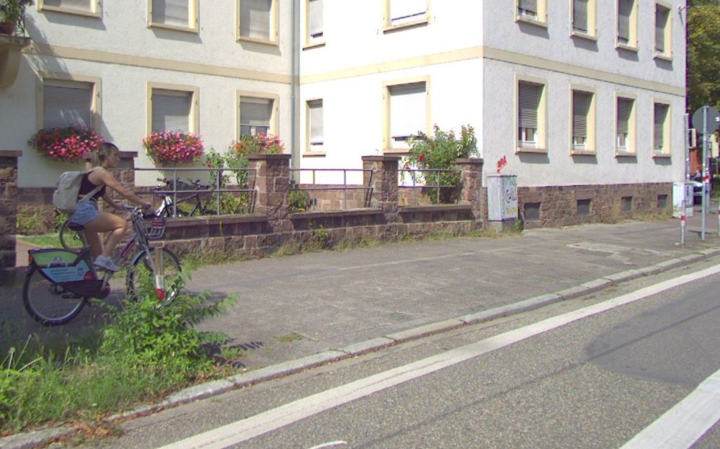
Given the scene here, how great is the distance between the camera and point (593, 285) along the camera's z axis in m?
9.88

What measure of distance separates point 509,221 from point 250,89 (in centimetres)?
743

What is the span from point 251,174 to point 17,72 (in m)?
6.29

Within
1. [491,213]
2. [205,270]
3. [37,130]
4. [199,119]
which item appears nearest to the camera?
[205,270]

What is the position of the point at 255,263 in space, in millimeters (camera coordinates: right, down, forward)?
(-1587, 568, 10073)

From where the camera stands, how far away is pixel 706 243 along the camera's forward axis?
15289mm

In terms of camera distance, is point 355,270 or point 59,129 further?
point 59,129

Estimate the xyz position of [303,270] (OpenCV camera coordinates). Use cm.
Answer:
(-81, 63, 939)

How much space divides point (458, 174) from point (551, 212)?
3698 mm

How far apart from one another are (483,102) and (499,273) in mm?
6201

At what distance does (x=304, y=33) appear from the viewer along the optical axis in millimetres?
18910

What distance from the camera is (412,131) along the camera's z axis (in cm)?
1668

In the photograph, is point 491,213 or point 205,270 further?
point 491,213

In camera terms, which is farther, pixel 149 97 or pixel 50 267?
pixel 149 97

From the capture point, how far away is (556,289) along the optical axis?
364 inches

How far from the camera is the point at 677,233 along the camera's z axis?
55.7 ft

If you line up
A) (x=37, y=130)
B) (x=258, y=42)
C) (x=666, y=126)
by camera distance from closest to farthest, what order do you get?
(x=37, y=130) → (x=258, y=42) → (x=666, y=126)

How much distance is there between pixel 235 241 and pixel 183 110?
24.3 ft

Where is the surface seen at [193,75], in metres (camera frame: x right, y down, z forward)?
(-4.23, -3.63, 16.39)

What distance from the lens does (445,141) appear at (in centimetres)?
1538

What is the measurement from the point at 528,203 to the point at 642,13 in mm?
8199

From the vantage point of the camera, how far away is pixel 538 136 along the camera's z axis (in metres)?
17.4

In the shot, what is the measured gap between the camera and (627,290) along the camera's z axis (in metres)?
9.62
